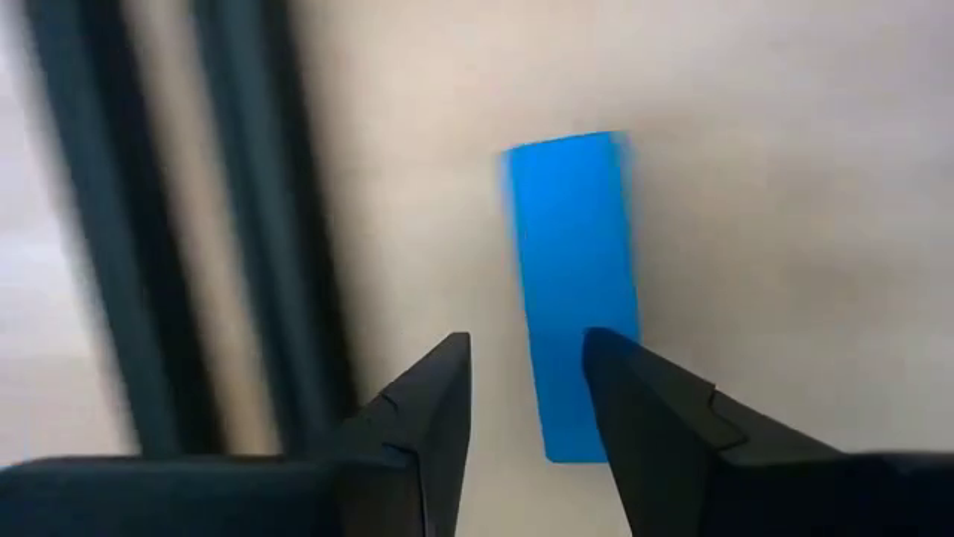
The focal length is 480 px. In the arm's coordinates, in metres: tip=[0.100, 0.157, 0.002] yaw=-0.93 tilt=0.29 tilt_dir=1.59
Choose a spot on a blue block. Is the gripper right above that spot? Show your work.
Blue block: at (574, 285)
Where the gripper would land: (525, 357)
Offset right in the picture ≈ 0.010 m
Offset up in the picture ≈ 0.017 m
Picture right, in the arm's axes = (cos(yaw), sin(yaw)) = (cos(-0.93), sin(-0.93)) = (0.598, -0.802)
Picture up, in the arm's axes = (-sin(yaw), cos(yaw)) = (0.802, 0.598)
Move = offset right × picture right + offset up × picture up = 0.010 × (0.598, -0.802) + 0.017 × (0.802, 0.598) = (0.020, 0.002) m
New position = tip + move = (0.100, 0.157) + (0.020, 0.002) = (0.120, 0.159) m
Distance to move = √(0.020² + 0.002²) = 0.02010 m
Lined up (within 0.02 m)? 0.02010 ≥ 0.02, so no
